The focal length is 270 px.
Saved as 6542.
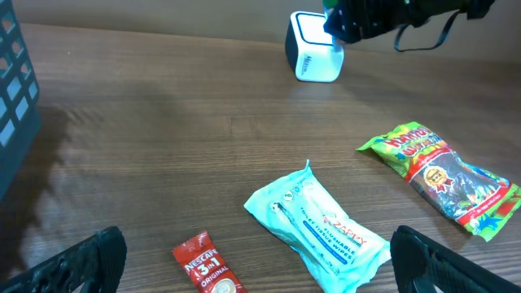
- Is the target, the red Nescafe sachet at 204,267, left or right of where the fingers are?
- left
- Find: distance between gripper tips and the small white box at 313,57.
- roughly 16.8 inches
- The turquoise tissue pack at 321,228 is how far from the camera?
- roughly 9.5 inches
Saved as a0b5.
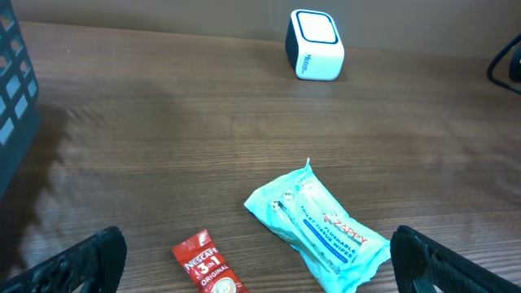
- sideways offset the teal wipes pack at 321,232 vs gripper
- 2.2 inches right
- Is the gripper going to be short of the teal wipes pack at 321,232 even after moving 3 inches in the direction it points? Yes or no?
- yes
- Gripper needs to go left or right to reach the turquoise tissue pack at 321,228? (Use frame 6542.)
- right
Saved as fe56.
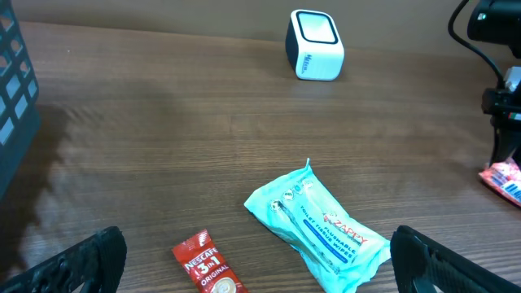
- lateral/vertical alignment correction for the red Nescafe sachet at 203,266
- 1.8 inches left, then 4.3 inches down
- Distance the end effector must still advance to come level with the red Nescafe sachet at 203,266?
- roughly 3.1 inches
